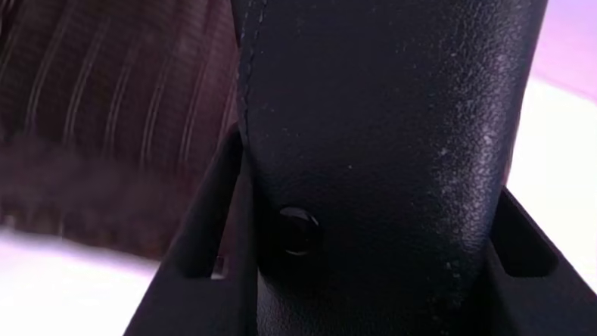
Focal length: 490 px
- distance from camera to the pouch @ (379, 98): 8.5 centimetres.
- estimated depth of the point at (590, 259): 37.6 centimetres.
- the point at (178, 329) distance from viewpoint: 7.9 centimetres.
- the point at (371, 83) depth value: 8.4 centimetres.
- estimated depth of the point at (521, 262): 9.9 centimetres.
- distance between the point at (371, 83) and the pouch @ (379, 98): 0.3 centimetres.
